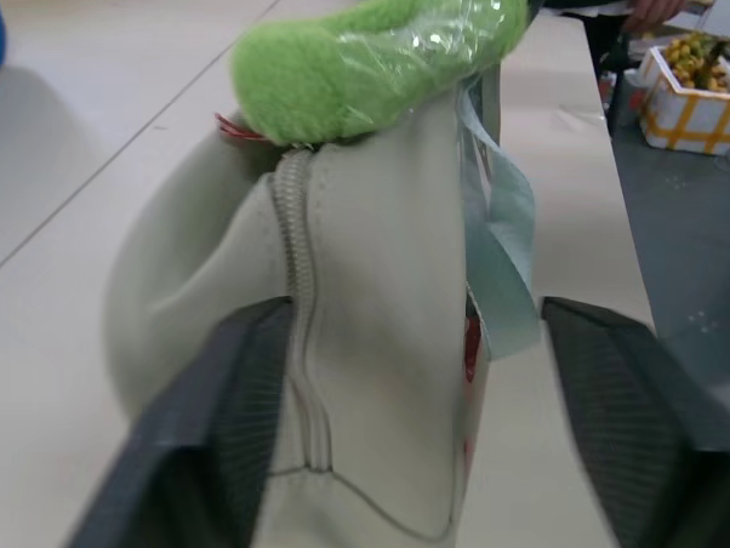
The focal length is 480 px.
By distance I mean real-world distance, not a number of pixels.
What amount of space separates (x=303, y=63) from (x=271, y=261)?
0.04 metres

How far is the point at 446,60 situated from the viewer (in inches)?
4.28

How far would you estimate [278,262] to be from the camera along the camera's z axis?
0.10 meters

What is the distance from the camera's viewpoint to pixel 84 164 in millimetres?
354

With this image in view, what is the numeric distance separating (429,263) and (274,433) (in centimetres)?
4.6

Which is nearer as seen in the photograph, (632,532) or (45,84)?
(632,532)

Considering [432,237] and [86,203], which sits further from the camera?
[86,203]

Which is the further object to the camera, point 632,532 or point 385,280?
point 385,280

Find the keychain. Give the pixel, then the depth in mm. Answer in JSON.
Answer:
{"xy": [375, 60], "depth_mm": 101}

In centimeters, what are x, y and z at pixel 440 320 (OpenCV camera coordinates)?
(1.6, 1.0, 10.2)

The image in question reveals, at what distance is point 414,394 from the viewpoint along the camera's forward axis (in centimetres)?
10.9

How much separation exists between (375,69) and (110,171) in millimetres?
313

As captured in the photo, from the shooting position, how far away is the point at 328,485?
0.378 ft

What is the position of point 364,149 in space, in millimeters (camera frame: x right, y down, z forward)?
(0, -26, 102)

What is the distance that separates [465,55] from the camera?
111mm

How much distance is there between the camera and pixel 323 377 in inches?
4.33

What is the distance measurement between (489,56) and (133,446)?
0.366ft

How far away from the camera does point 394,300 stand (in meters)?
0.10
